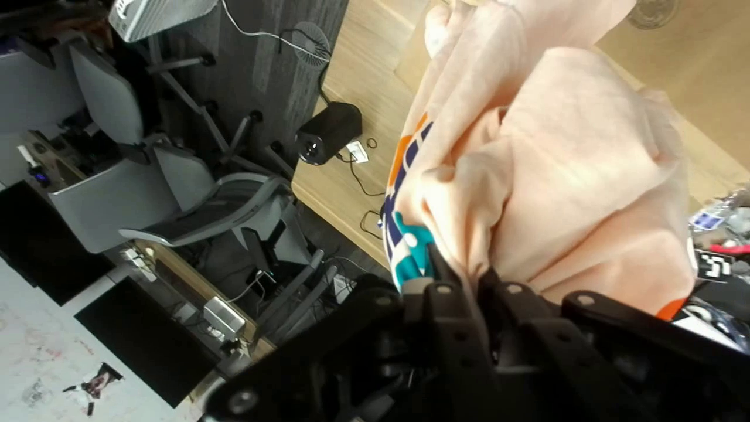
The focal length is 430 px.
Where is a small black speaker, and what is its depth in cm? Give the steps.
Position in the image: (331, 129)
Endpoints: (299, 155), (358, 108)
Span in the image = √((358 − 299)² + (155 − 108)²) = 75 px
Real span ≈ 19.9 cm
Depth = focal length × real span / span in the image = 430 × 19.9 / 75 = 114.1 cm
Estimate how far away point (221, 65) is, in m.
2.468
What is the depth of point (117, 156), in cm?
264.7
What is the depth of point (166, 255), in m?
2.730
